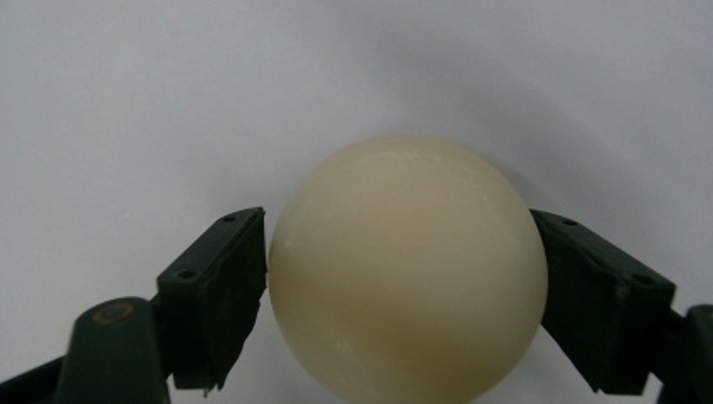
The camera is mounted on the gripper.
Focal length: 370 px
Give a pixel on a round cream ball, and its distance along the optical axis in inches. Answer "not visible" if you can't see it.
[407, 270], 3 inches
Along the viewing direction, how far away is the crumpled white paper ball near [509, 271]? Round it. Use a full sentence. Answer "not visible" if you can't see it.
not visible
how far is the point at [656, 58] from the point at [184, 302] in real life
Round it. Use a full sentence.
The point at [656, 58] lies at a distance from the point at [184, 302] of about 6 inches.
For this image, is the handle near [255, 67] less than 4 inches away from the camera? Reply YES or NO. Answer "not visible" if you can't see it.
not visible
